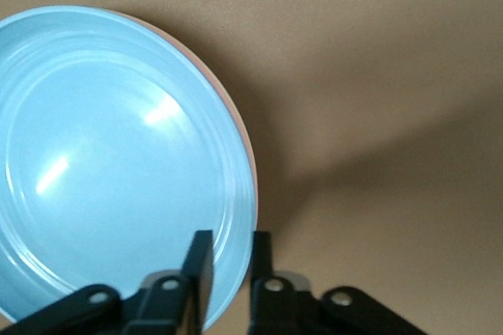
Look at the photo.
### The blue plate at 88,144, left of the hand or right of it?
Left

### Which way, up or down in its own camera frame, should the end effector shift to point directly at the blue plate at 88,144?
Up

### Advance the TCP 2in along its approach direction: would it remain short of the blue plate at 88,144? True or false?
True

